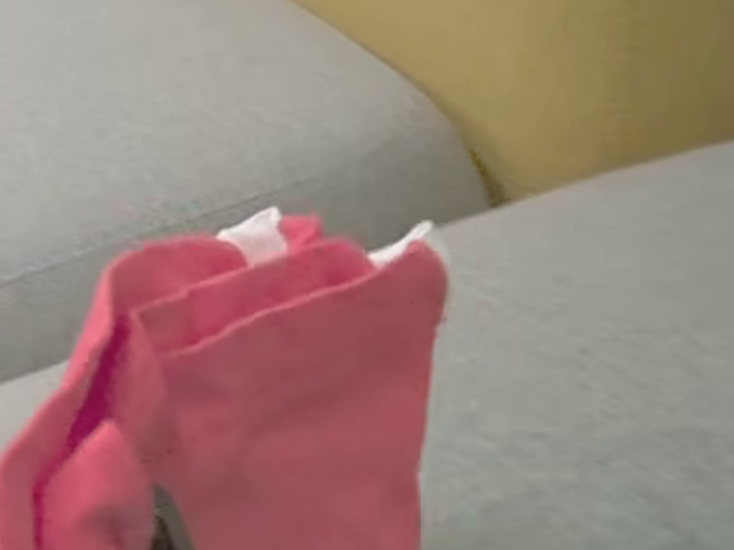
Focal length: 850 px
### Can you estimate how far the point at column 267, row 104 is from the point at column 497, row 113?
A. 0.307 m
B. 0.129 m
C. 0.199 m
B

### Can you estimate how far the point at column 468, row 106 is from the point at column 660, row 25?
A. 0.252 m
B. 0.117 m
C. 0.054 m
B

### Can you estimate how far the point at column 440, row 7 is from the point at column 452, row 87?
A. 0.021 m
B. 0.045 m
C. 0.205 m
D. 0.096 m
B

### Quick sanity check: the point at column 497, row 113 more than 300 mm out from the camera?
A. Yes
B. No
A

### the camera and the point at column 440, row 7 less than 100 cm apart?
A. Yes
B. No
A

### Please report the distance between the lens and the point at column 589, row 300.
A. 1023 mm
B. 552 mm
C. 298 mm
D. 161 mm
C

